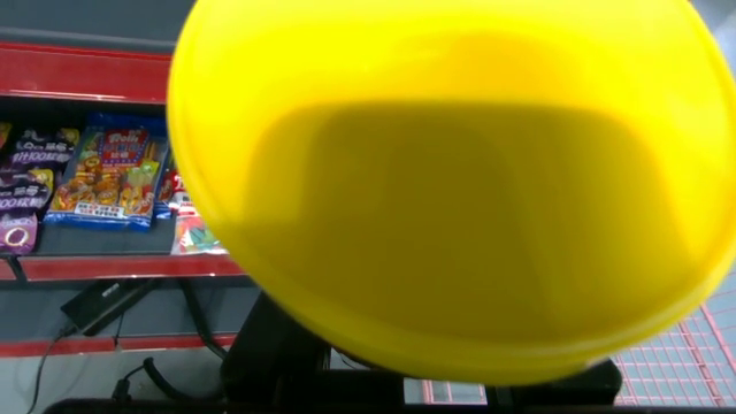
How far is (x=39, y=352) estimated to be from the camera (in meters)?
0.899

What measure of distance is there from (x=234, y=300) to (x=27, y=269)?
0.464 m

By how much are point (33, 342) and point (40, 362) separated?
0.061 metres

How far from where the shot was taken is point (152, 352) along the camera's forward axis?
0.961m

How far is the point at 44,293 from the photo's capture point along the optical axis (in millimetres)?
928

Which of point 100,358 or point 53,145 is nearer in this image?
point 53,145

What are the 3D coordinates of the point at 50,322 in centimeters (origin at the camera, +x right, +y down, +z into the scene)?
(-76.3, 26.9, 90.7)

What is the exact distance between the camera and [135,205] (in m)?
0.640

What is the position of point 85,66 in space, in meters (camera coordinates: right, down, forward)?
(-0.216, -0.112, 0.288)

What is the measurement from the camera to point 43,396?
0.896 m

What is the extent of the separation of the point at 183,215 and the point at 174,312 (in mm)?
444

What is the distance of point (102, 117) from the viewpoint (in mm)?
705

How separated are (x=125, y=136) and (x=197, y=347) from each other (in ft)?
1.868

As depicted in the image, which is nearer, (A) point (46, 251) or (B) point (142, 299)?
(A) point (46, 251)

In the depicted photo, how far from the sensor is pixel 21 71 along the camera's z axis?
11.16 inches

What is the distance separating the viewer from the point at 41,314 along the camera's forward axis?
0.911 metres

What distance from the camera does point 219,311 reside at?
990 millimetres

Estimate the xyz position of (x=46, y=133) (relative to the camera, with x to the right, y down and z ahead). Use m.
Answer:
(-0.595, -0.144, 0.696)

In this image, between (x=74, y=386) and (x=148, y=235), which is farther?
(x=74, y=386)

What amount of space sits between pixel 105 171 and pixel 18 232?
0.155 metres

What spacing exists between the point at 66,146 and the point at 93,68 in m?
0.521
